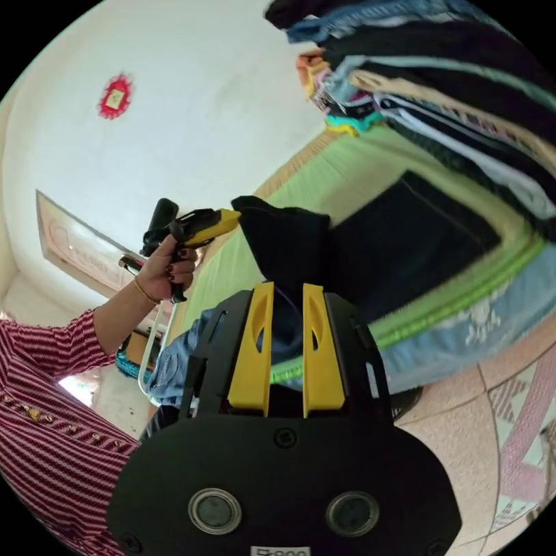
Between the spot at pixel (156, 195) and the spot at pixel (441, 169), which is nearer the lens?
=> spot at pixel (441, 169)
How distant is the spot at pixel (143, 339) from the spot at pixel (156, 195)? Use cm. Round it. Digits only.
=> 266
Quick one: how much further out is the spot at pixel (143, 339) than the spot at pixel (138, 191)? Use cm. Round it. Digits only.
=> 153
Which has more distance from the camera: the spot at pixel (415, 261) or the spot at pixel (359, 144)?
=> spot at pixel (359, 144)
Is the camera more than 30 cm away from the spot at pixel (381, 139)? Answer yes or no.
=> Yes
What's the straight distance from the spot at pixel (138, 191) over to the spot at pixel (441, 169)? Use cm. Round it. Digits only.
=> 185
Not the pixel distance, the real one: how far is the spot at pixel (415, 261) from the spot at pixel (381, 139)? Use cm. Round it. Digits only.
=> 56
